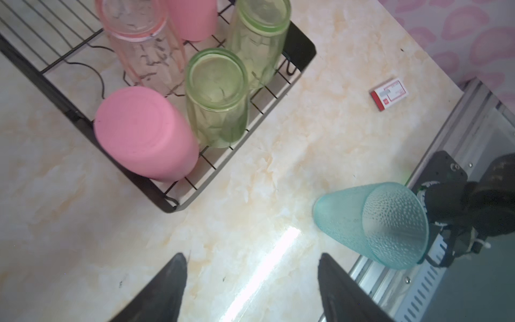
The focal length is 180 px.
> For the dish rack @ <54, 43> to come early in a sideways sweep across the picture, which side should the sweep start on, right or left?
left
> Which sideways direction, right or left, would bring the gripper nearer to the pink cup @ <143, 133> as the camera sees it?
left
> Is a right pan the correct fix for the pink cup being off-centre?
no
